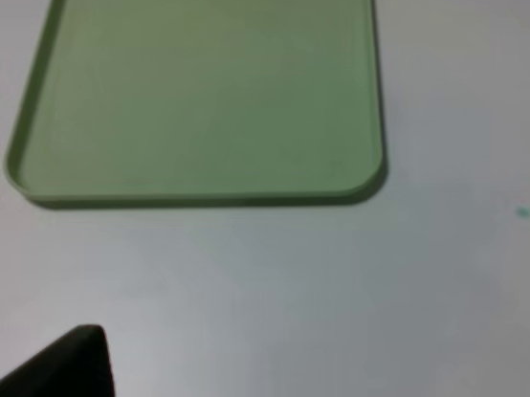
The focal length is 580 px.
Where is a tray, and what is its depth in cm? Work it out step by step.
Position in the image: (173, 95)
Edges: (25, 96), (379, 96)
Span in the image = 379 − 25 = 354 px
Actual span ≈ 26.6 cm
Distance = focal length × actual span ÷ span in the image = 580 × 26.6 ÷ 354 = 43.6 cm
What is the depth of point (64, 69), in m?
0.462
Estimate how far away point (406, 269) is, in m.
0.378
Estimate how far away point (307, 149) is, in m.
0.423
